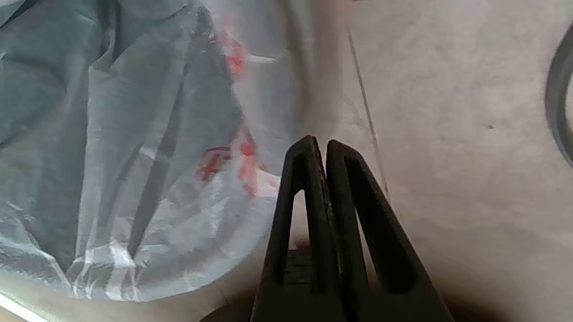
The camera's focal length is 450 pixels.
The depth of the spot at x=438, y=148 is 17.9 in.
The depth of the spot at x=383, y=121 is 17.7 in.
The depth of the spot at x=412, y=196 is 19.9 in.
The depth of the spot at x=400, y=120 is 17.5 in.
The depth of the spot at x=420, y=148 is 18.1 in.
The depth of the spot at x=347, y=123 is 18.2 in.
